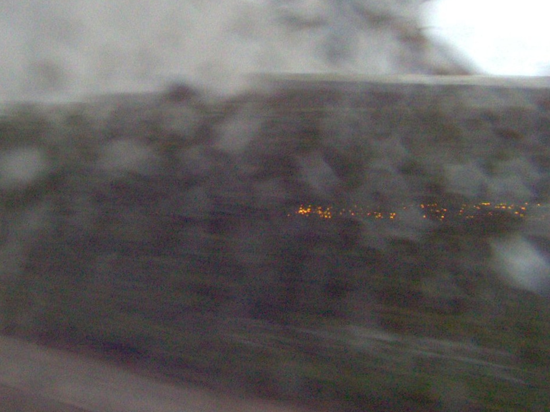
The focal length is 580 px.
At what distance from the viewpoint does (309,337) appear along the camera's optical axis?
3.92 metres

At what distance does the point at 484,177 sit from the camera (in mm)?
3501

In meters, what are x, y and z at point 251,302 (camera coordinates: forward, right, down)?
(4.07, -0.17, 0.65)

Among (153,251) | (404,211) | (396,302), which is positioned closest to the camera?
(396,302)

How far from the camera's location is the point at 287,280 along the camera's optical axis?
4262mm

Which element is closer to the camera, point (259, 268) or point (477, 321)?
point (477, 321)

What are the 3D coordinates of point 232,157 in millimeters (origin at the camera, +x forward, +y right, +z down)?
(4142, -308, -328)

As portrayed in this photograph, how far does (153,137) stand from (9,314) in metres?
1.99

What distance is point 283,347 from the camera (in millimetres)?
3986

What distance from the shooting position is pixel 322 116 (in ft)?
12.8

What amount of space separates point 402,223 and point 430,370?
0.86m

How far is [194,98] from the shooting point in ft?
13.9

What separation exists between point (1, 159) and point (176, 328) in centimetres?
219

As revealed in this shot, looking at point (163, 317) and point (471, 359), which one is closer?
point (471, 359)

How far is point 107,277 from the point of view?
4.46 m

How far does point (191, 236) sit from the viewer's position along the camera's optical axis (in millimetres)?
4273

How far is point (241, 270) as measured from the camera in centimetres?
413

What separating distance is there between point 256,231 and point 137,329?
115 cm

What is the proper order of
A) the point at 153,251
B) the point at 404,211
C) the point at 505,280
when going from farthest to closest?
the point at 153,251, the point at 404,211, the point at 505,280

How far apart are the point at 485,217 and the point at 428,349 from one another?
815mm

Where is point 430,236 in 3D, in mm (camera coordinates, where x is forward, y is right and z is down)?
(3974, 988, 197)

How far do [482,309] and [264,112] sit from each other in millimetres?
1859

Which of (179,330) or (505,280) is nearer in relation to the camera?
(505,280)
